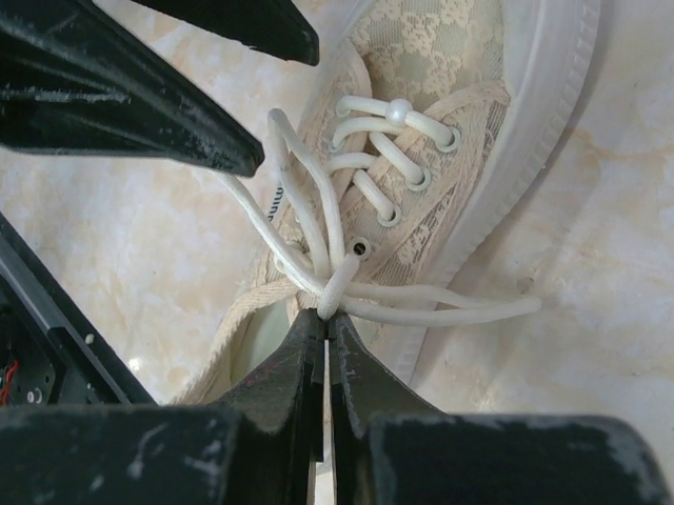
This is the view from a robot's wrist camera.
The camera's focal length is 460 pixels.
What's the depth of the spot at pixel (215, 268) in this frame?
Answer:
about 29.0 centimeters
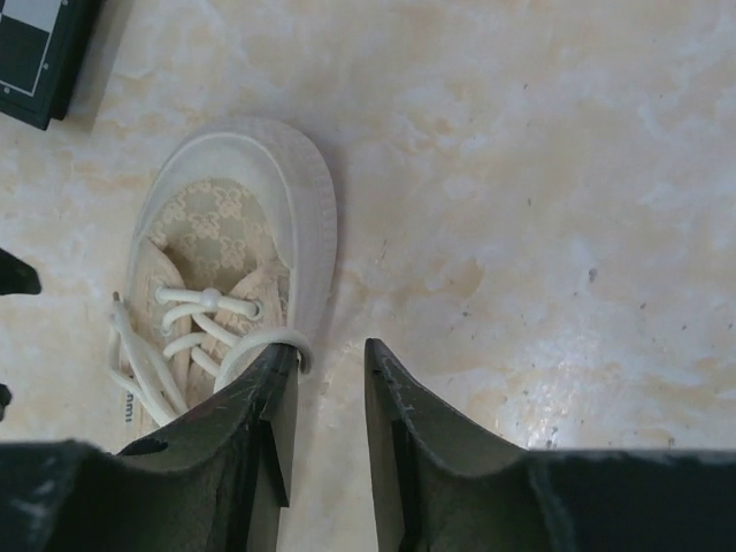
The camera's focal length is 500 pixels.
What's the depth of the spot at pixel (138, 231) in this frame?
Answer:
about 23.0 centimeters
